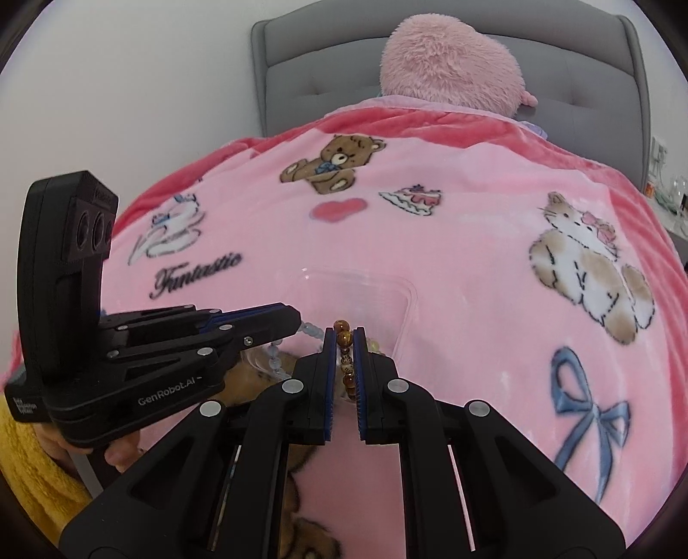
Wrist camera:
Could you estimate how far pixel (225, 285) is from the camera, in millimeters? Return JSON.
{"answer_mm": 313}
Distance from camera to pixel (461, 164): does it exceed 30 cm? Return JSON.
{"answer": true}
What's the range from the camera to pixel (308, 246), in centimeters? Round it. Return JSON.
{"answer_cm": 33}
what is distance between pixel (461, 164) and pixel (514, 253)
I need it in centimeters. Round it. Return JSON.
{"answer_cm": 23}
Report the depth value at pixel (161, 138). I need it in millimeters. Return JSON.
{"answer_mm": 704}
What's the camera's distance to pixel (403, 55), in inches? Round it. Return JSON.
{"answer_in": 19}
